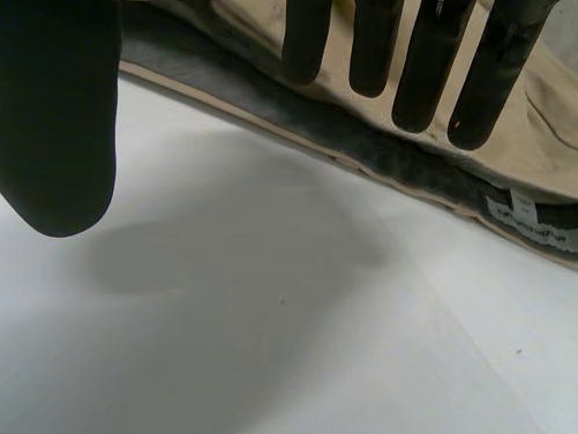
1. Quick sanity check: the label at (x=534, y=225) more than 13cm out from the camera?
yes
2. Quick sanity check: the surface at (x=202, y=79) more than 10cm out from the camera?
yes
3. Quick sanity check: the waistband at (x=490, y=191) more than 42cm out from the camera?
no
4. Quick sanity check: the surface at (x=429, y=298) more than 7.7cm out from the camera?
yes
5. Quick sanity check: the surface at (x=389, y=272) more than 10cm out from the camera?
yes
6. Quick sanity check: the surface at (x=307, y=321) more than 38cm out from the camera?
no
